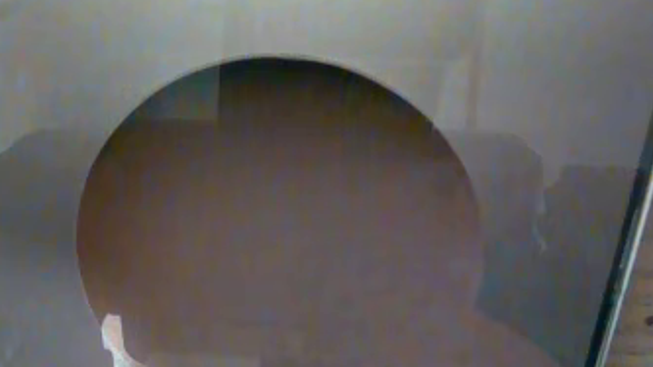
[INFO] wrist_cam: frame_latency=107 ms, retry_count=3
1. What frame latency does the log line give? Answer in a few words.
107 ms
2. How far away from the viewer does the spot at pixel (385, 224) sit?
7.7 cm.
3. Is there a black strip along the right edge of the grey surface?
Yes, a black strip runs along its right edge.
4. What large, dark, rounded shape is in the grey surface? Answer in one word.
Circle
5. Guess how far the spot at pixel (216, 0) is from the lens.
6.8 cm.
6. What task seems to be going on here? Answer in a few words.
No clear task visible
